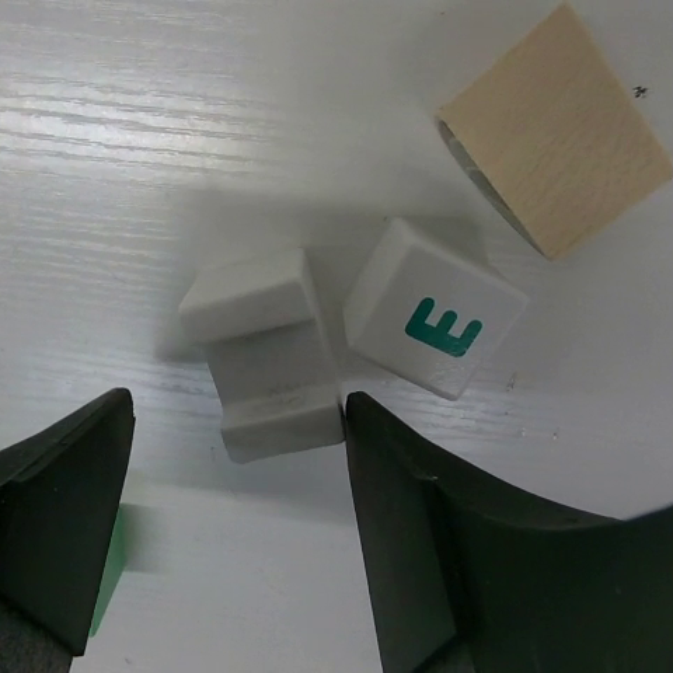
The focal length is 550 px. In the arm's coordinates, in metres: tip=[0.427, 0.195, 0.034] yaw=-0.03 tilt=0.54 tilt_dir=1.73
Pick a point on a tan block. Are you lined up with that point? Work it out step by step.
Tan block: pixel (548, 125)
Going straight down, the gripper lands at: (236, 403)
Error right in the picture: about 0.066 m
Error up in the picture: about 0.070 m
Picture right, in the arm's axes = (cos(yaw), sin(yaw)) = (cos(-0.03), sin(-0.03)) = (1.000, -0.030)
Picture up, in the arm's axes = (-sin(yaw), cos(yaw)) = (0.030, 1.000)
Move = error right * picture right + error up * picture up = 0.066 * (1.000, -0.030) + 0.070 * (0.030, 1.000) = (0.068, 0.068) m
New position = tip + move = (0.427, 0.195) + (0.068, 0.068) = (0.495, 0.263) m
Length of the move = sqrt(0.068^2 + 0.068^2) = 0.096 m
Lined up (within 0.02 m)? 0.096 >= 0.02, so no
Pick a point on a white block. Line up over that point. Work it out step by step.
White block: pixel (250, 311)
Going straight down, the gripper lands at: (236, 403)
Error right in the picture: about 0.005 m
Error up in the picture: about 0.028 m
Picture right, in the arm's axes = (cos(yaw), sin(yaw)) = (cos(-0.03), sin(-0.03)) = (1.000, -0.030)
Picture up, in the arm's axes = (-sin(yaw), cos(yaw)) = (0.030, 1.000)
Move = error right * picture right + error up * picture up = 0.005 * (1.000, -0.030) + 0.028 * (0.030, 1.000) = (0.006, 0.028) m
New position = tip + move = (0.427, 0.195) + (0.006, 0.028) = (0.433, 0.223) m
Length of the move = sqrt(0.006^2 + 0.028^2) = 0.029 m
Lined up already (within 0.02 m)? 0.029 >= 0.02, so no
